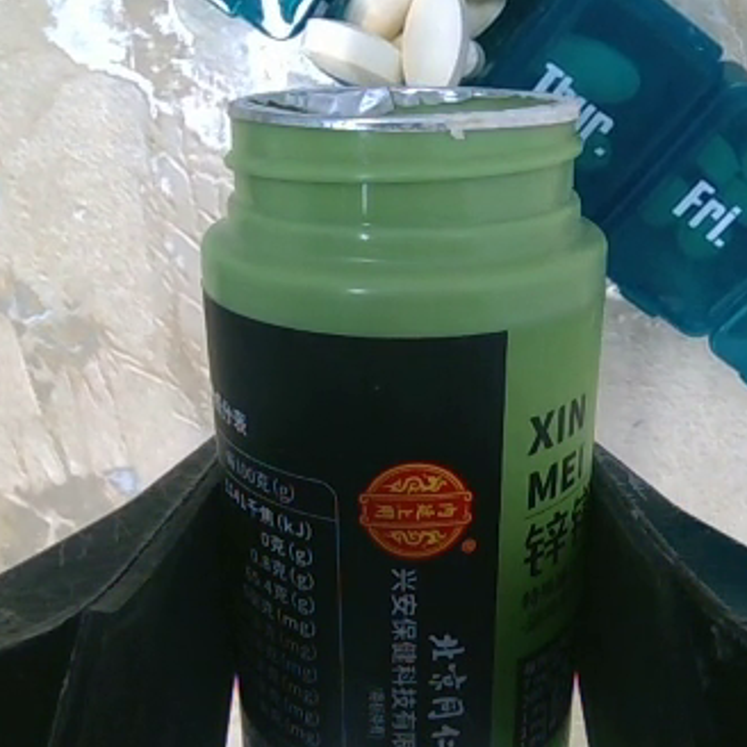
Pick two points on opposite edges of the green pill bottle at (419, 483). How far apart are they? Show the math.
True span ≈ 4.5 cm
Edges: (224, 483), (588, 483)
Apparent span = 588 − 224 = 364 px
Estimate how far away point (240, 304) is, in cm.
9.7
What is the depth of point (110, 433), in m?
0.215
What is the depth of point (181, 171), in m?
0.179
